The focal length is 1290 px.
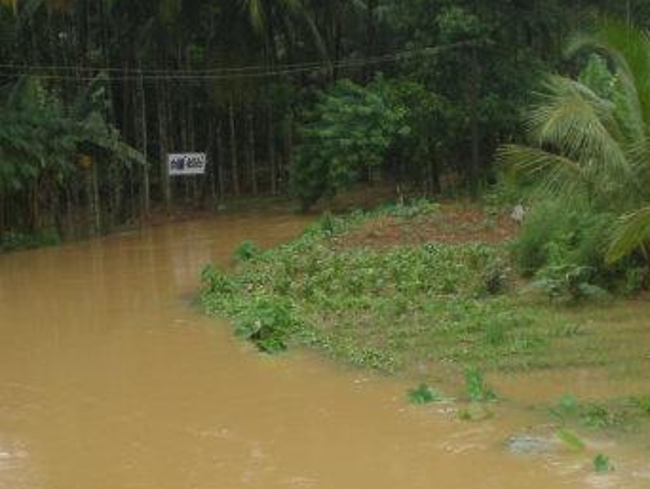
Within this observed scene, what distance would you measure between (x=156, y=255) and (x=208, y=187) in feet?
41.1

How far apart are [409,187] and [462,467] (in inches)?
1086

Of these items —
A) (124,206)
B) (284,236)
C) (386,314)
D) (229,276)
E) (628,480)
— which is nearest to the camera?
(628,480)

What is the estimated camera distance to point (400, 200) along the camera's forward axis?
33.4 meters

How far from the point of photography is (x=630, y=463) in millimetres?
10435

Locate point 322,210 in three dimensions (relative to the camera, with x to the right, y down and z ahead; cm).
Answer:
(-8, -93, 3570)

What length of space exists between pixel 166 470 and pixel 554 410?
12.5 feet

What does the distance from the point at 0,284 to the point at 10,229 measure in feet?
23.8

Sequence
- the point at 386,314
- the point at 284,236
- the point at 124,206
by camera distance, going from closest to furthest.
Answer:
the point at 386,314 → the point at 284,236 → the point at 124,206

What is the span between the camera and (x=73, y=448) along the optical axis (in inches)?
457

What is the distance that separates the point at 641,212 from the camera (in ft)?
45.2

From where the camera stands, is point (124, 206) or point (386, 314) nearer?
point (386, 314)

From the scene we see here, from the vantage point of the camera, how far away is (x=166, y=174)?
117 feet

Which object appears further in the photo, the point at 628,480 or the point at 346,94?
the point at 346,94

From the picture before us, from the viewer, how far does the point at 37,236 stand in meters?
30.8

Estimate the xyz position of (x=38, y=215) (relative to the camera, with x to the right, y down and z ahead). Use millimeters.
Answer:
(-7218, -721, 32403)

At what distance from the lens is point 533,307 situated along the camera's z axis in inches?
698

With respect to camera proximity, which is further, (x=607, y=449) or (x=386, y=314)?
(x=386, y=314)

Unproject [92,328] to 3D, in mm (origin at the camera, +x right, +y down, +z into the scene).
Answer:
(-3407, 1221, 18722)

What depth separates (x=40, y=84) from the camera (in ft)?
107

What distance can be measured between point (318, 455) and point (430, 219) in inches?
623

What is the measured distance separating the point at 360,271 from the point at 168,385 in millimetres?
6724

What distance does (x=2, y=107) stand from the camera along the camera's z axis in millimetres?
30671
